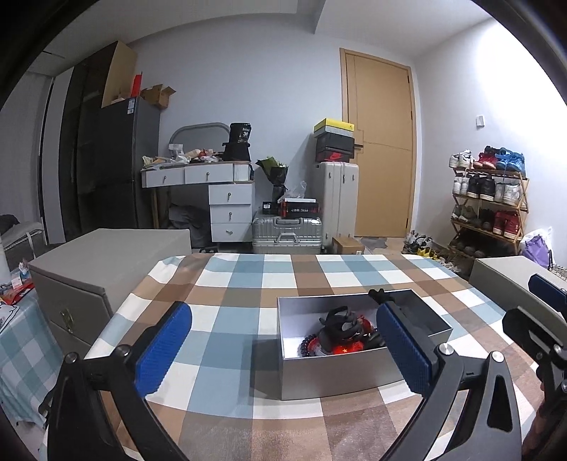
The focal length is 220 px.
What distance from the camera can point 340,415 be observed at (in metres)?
0.149

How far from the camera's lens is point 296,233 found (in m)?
1.459

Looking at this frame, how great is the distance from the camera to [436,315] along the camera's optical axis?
194 mm

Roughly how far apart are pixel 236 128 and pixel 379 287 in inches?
61.49

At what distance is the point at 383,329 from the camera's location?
95mm

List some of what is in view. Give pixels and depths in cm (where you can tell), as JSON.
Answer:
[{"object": "white desk", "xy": [212, 184], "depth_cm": 155.8}, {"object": "dark fridge", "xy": [120, 166], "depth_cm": 140.1}, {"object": "tan door", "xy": [381, 149], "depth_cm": 199.3}, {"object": "shoe rack", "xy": [488, 202]}, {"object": "pale grey wall", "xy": [276, 88], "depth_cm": 174.2}]

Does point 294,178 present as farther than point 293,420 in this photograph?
Yes

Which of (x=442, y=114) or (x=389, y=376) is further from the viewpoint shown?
(x=442, y=114)

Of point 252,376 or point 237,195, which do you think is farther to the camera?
point 237,195

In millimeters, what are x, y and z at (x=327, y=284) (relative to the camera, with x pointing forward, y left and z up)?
(402, -83, -80)

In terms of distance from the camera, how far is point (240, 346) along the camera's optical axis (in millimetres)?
242

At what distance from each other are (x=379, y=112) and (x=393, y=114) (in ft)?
0.604

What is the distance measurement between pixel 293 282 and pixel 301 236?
107.1cm

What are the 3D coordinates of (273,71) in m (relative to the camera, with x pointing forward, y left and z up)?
(1.677, 0.102, 1.697)

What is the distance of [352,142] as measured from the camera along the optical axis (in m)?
1.606

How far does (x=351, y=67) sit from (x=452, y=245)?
201.4cm

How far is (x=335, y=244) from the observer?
1602 mm

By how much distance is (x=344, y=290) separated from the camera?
38.1 centimetres
